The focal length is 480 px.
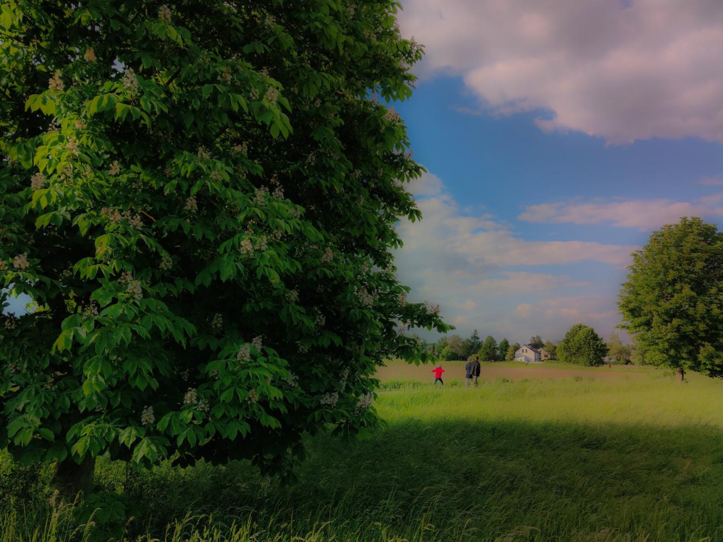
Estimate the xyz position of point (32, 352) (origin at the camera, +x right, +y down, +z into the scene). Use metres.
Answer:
(-3.90, 0.97, 5.79)

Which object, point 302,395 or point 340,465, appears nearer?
point 302,395

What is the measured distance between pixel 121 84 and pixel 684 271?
3794cm

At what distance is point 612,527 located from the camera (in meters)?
7.55

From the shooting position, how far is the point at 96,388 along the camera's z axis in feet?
16.0

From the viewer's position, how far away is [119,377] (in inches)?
204

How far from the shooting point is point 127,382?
5.39m

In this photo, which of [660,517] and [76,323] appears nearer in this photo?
[76,323]

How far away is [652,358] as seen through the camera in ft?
109

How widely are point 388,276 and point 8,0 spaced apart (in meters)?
6.46

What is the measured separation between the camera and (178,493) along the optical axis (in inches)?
345

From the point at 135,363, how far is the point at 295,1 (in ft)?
18.3

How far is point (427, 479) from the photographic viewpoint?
31.4ft

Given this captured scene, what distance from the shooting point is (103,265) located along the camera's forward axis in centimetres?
510

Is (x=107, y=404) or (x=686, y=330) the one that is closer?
(x=107, y=404)

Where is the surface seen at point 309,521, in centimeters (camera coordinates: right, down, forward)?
(-81, 389, 746)

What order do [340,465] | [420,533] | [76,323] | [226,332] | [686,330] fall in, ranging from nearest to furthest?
1. [76,323]
2. [226,332]
3. [420,533]
4. [340,465]
5. [686,330]

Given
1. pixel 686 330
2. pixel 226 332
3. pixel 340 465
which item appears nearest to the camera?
pixel 226 332

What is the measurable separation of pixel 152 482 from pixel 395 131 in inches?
306

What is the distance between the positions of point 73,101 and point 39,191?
49.6 inches

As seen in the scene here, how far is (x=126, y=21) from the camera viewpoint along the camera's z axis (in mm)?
6291

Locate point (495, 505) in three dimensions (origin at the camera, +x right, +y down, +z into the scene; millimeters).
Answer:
(2343, 4094, 8254)

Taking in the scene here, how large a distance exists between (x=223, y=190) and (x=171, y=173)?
812mm
